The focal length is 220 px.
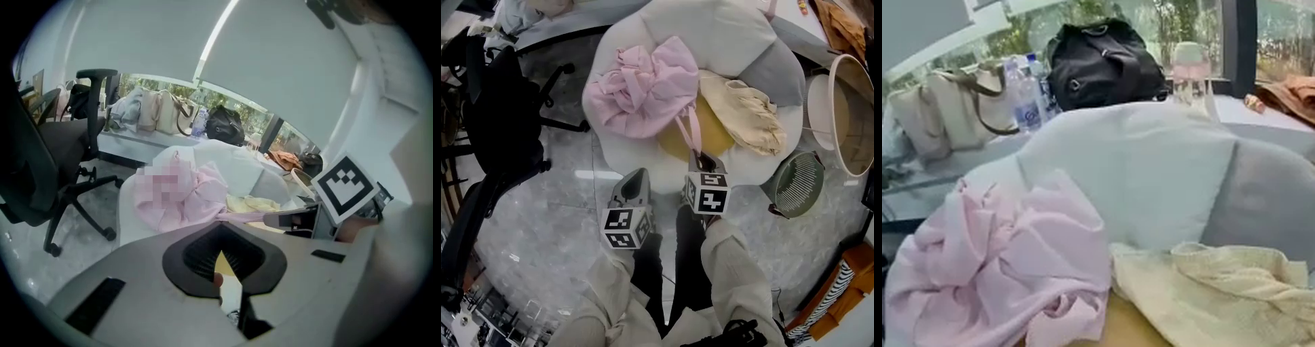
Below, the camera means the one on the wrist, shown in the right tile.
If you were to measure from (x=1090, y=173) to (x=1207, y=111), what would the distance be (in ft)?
1.206

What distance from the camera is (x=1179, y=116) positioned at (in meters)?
0.494

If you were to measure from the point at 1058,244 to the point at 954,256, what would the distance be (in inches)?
6.11

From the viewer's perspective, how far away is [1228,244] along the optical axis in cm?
37.8

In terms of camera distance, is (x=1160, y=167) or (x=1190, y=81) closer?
(x=1160, y=167)

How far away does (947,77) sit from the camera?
1.901 feet

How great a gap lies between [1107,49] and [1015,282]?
2.249 ft

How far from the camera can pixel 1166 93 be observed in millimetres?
734

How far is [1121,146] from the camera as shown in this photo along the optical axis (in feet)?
1.629

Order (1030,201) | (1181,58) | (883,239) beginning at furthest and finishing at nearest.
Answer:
(883,239), (1181,58), (1030,201)

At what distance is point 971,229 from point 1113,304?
0.838 feet

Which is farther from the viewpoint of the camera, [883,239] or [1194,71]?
[883,239]

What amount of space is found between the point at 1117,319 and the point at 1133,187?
0.847 feet

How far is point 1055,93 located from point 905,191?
0.755 metres

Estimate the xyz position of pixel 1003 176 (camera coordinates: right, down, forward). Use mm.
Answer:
(-203, -1, 465)

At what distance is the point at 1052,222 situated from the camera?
33.2 cm

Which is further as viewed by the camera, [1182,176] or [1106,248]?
[1182,176]

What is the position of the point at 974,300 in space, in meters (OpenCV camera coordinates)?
(-0.180, 0.184, 0.256)

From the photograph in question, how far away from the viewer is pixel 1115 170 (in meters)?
0.484

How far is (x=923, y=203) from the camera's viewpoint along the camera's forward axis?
0.777m

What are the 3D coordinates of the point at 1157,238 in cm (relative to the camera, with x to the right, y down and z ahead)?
(11.9, 12.1, 43.6)

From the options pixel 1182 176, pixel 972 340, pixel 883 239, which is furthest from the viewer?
pixel 883 239

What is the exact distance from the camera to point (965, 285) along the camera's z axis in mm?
256
